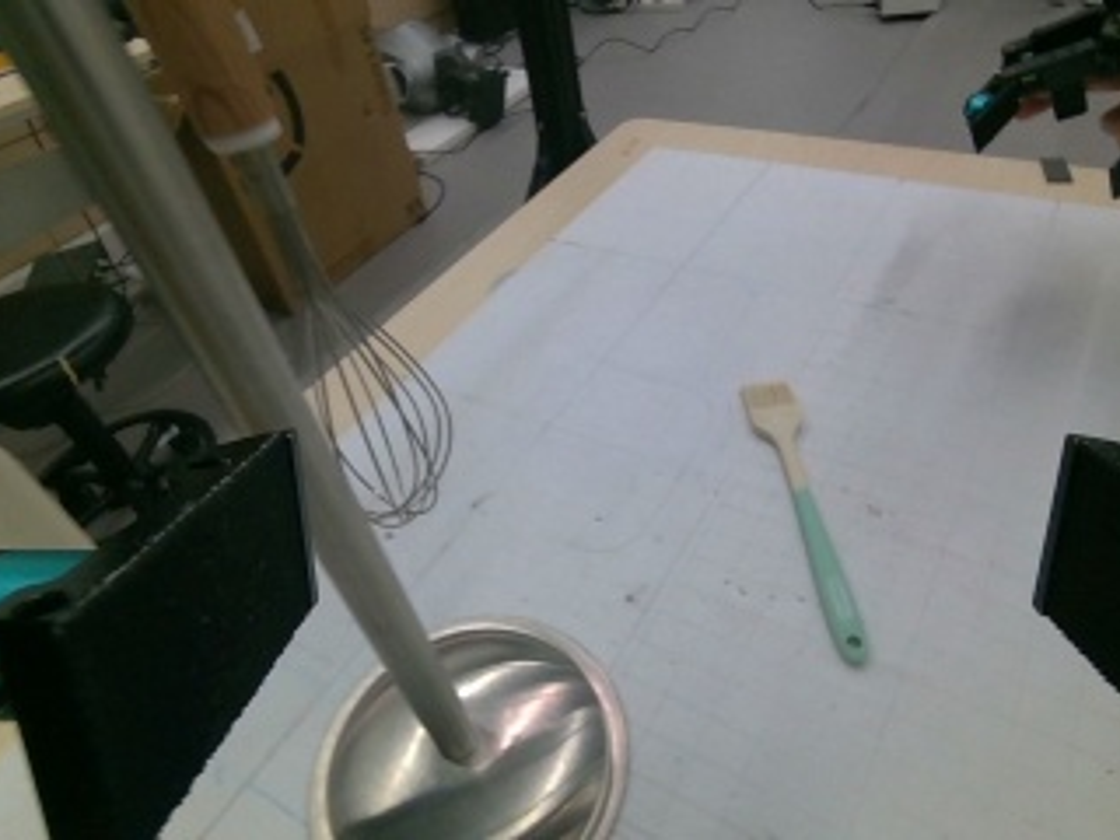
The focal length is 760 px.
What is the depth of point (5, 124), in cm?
123.4
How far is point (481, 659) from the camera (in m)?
0.384
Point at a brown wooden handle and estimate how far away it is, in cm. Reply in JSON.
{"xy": [218, 99], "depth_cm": 19.2}
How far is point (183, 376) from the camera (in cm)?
169.1
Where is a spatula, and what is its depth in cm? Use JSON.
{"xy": [775, 411], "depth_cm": 48.3}
